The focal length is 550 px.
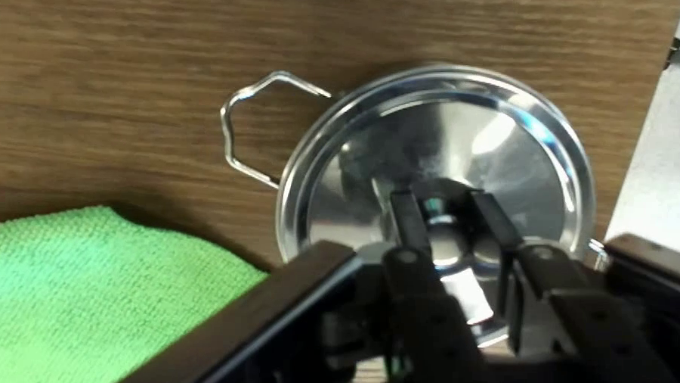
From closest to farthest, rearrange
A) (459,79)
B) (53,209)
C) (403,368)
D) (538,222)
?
(403,368) < (459,79) < (538,222) < (53,209)

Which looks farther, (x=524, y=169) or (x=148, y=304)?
(x=148, y=304)

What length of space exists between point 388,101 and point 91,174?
11.6 centimetres

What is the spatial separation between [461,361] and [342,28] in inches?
5.09

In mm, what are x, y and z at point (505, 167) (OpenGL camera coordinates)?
(55, 8, -182)

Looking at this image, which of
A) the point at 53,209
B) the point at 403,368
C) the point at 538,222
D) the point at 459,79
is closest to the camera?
the point at 403,368

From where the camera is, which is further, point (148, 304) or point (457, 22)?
point (148, 304)

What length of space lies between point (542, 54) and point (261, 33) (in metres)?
0.098

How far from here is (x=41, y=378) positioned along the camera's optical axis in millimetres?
250

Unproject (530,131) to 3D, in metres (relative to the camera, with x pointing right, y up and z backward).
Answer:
(0.061, 0.019, -0.177)

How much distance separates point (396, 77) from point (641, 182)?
107.6 cm

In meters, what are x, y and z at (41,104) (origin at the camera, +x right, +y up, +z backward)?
(-0.104, 0.030, -0.196)

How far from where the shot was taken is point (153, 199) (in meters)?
0.214

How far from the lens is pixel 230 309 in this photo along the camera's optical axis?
10.7 centimetres

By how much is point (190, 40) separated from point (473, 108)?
0.096m

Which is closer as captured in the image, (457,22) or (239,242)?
(457,22)

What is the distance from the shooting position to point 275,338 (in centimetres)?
10.0

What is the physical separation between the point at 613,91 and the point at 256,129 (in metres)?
0.131

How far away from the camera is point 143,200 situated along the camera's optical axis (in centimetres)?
21.4

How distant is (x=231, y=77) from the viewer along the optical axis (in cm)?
19.3

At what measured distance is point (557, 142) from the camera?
0.588 feet

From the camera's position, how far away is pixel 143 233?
0.212 m

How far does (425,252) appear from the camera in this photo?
13.0cm
